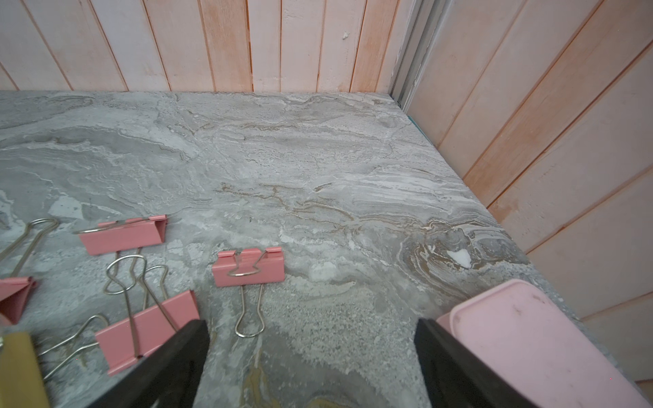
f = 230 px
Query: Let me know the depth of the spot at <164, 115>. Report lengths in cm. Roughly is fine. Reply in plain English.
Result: The distance between the lens and the spot at <164, 115> is 31 cm.
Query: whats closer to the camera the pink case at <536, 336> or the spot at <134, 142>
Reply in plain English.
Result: Between the spot at <134, 142> and the pink case at <536, 336>, the nearer to the camera turns out to be the pink case at <536, 336>.
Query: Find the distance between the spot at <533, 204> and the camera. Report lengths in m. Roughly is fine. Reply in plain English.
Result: Looking through the camera, the spot at <533, 204> is about 0.25 m away.
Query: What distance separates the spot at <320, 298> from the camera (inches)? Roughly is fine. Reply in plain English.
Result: Seen from the camera, the spot at <320, 298> lies at a depth of 7 in.
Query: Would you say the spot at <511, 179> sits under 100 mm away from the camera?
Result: no
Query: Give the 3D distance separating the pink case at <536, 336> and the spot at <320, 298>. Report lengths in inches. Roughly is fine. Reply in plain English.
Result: The real-world distance between the pink case at <536, 336> and the spot at <320, 298> is approximately 6 in.
